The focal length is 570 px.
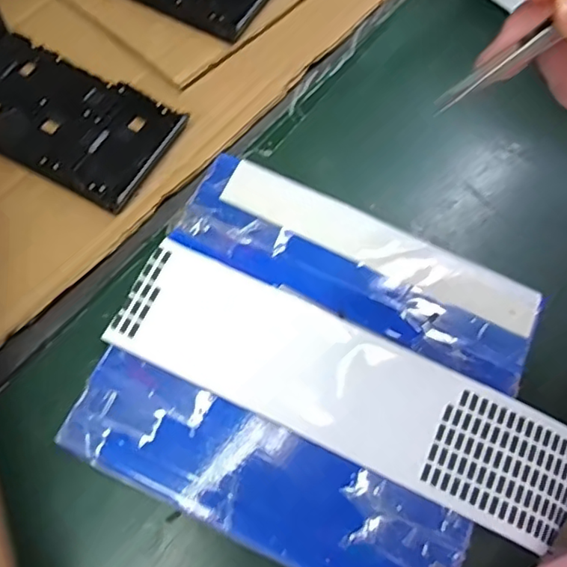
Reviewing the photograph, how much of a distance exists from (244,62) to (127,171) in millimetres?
105

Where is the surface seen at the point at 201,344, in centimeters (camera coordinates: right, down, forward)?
(-4.3, 3.2, 29.3)

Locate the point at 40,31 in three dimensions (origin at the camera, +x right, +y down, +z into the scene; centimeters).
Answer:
(-15.5, -16.0, 36.1)

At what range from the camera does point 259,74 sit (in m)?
0.36

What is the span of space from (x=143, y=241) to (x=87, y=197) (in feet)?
0.13

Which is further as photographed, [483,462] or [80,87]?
[80,87]

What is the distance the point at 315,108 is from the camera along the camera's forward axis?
0.37m

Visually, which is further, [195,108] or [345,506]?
[195,108]

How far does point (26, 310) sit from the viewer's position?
0.960ft

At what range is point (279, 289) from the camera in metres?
0.31

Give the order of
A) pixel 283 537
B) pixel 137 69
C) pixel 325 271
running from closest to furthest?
pixel 283 537 < pixel 325 271 < pixel 137 69

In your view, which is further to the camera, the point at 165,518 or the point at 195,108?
the point at 195,108

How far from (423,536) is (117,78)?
310 millimetres

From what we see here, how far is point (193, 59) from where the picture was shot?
1.162 feet

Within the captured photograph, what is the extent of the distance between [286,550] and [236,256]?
15.2 centimetres

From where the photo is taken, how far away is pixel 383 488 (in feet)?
0.91

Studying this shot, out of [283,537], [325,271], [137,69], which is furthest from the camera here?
[137,69]

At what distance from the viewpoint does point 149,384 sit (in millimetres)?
283

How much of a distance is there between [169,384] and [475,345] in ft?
0.54

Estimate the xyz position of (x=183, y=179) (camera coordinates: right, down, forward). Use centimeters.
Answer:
(-5.9, -6.1, 33.3)

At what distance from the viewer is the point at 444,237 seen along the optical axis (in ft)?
1.13

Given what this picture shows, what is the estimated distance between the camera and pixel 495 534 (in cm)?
27.6

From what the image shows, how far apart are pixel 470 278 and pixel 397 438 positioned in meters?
0.10
